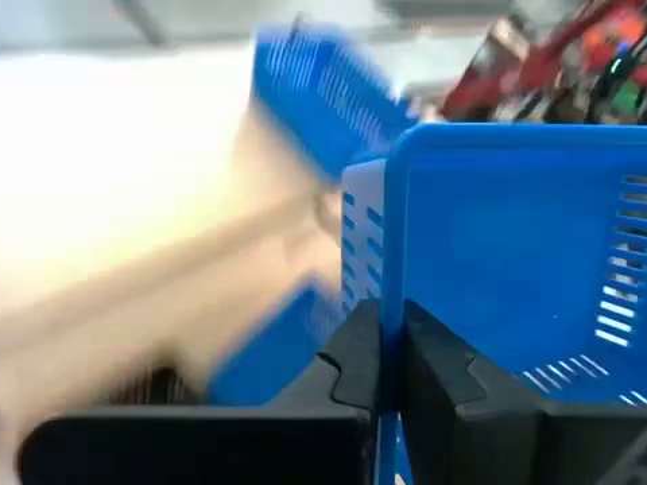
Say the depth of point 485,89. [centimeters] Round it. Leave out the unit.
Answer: 60
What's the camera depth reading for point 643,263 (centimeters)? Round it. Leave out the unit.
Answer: 18
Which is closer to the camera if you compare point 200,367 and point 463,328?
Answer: point 463,328
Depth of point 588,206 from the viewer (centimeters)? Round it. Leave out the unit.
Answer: 18
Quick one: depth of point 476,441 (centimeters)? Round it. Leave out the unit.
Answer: 5
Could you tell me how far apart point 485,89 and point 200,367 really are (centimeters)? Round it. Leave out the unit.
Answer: 51
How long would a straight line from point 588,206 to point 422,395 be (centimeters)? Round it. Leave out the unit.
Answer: 15
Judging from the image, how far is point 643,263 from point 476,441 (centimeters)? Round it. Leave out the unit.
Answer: 18
